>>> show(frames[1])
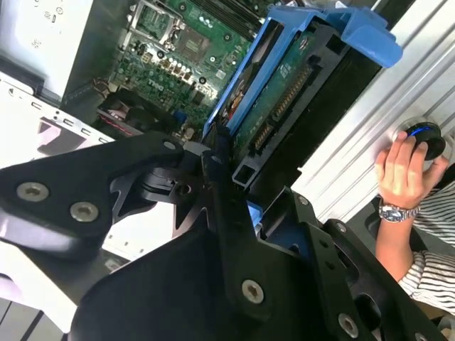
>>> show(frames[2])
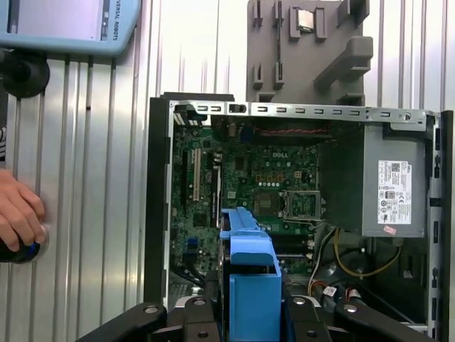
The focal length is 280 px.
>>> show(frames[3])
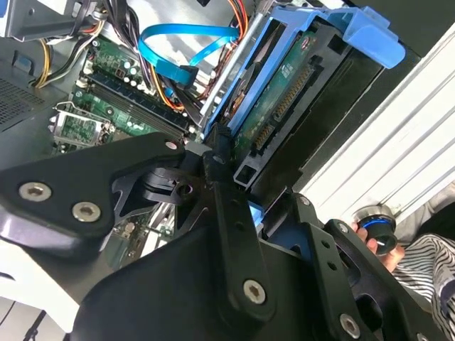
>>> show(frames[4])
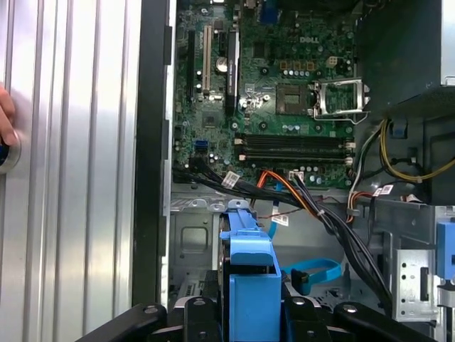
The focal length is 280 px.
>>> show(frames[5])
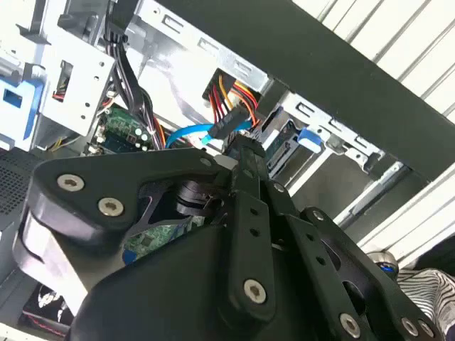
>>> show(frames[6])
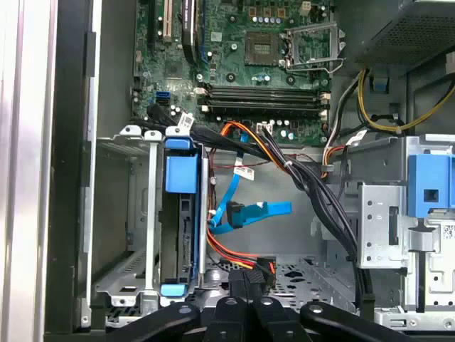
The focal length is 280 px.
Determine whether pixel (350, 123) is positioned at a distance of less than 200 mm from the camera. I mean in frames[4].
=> No.
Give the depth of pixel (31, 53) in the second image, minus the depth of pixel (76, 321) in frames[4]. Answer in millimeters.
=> 94
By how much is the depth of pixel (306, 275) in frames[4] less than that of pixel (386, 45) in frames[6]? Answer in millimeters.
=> 84
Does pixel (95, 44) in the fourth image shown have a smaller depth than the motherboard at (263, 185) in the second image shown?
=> Yes.
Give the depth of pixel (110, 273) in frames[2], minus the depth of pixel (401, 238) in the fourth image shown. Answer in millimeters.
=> 209
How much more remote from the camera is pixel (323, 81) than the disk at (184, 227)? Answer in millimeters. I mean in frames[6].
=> 139
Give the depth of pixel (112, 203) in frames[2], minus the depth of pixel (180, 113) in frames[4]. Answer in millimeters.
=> 115
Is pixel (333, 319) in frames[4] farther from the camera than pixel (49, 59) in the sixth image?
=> No.
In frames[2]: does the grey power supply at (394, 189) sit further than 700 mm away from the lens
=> No.
